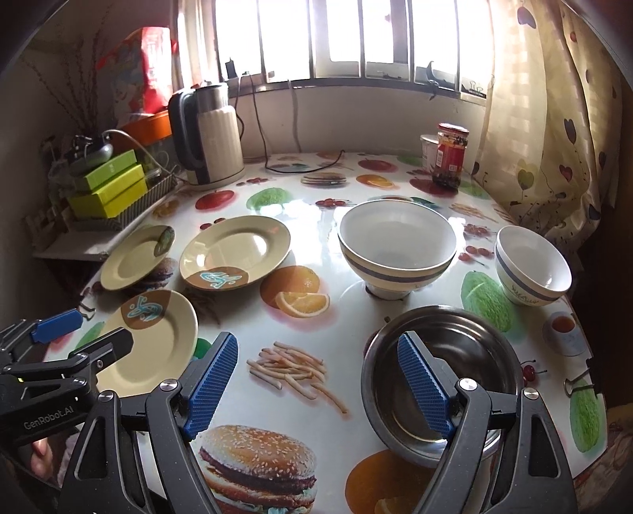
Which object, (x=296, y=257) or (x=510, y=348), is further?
(x=296, y=257)

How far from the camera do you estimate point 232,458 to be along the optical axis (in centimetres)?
13.1

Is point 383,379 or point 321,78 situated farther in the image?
point 321,78

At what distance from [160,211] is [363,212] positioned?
0.433 meters

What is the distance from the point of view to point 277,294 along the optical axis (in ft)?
0.830

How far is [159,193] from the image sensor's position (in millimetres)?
504

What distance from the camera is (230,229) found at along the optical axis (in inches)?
13.02

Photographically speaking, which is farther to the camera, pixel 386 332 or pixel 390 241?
pixel 390 241

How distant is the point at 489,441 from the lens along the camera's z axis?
0.096 metres

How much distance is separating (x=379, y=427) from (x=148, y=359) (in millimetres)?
218

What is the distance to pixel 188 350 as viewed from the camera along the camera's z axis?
0.190 meters

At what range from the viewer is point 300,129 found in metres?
0.624

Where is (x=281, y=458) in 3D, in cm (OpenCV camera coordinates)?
(-2.5, 13.6, 13.4)

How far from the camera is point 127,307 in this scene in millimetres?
231

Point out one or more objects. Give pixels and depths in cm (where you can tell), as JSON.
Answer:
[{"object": "steel bowl", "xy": [393, 389], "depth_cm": 16.7}, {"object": "red-labelled jar", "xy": [451, 156], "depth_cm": 39.0}, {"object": "curtain", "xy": [554, 119]}, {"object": "white cup", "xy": [429, 152], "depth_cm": 46.9}, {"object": "large white blue-banded bowl", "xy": [396, 249], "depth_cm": 23.5}]

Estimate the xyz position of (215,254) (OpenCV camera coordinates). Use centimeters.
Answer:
(-13.0, -1.9, 29.7)

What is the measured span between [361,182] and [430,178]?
173mm

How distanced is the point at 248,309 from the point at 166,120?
0.613m
